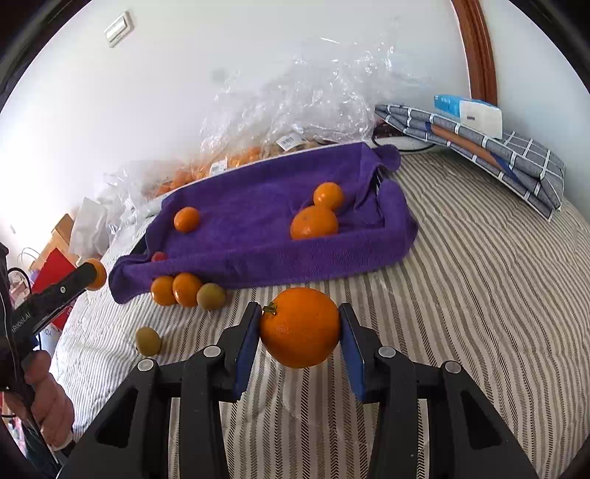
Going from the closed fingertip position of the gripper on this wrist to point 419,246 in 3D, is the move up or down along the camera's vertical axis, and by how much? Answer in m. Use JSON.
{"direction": "up", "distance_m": 0.041}

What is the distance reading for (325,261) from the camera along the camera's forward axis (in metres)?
0.17

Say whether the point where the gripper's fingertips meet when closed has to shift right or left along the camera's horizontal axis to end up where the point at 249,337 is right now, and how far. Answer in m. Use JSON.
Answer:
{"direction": "left", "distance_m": 0.022}

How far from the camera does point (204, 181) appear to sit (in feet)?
1.19

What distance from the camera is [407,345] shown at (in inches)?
4.89

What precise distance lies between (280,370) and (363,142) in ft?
0.98

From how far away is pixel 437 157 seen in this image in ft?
0.95

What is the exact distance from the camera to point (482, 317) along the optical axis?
0.376 feet

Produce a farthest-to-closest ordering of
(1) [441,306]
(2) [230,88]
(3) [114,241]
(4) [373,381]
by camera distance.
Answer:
1. (2) [230,88]
2. (3) [114,241]
3. (1) [441,306]
4. (4) [373,381]

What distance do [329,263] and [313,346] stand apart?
0.08 metres

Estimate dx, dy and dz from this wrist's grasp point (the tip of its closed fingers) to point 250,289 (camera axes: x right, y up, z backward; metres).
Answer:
(-0.044, 0.002, -0.069)

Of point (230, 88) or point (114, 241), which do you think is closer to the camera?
point (114, 241)

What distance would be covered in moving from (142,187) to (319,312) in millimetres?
469

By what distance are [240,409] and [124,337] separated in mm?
179

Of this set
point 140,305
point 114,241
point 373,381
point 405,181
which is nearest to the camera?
point 373,381

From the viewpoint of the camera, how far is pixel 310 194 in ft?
0.88

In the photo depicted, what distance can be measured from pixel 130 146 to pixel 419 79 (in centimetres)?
76.9

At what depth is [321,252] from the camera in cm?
16.5

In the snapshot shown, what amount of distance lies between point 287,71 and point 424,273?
1.476 feet

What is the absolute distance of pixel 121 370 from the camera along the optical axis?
156 millimetres

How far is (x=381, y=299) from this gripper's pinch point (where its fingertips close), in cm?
6.3

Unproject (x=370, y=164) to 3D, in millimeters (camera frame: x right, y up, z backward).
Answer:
(82, 99, -239)

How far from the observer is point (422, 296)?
145 millimetres

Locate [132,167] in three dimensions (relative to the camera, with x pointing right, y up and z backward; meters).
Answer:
(-0.345, 0.173, -0.356)

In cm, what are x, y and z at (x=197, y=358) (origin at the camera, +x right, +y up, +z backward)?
(-3.7, -3.9, -7.1)

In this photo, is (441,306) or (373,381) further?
(441,306)

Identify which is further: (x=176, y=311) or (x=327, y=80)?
(x=327, y=80)
